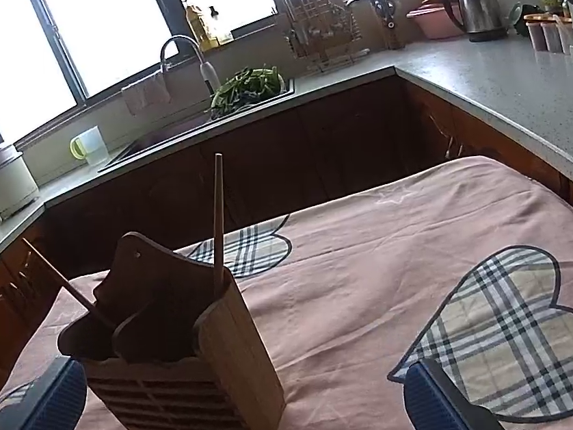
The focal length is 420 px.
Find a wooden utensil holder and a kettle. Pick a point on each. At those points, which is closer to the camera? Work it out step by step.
Wooden utensil holder: pixel (182, 370), depth ≈ 27.8 cm
Kettle: pixel (481, 15), depth ≈ 107.8 cm
Comparison: 27.8 < 107.8
Answer: wooden utensil holder
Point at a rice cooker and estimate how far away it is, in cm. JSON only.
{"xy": [3, 179], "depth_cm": 161.4}
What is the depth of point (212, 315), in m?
0.275
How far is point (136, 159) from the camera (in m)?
1.461
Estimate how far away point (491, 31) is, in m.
1.086
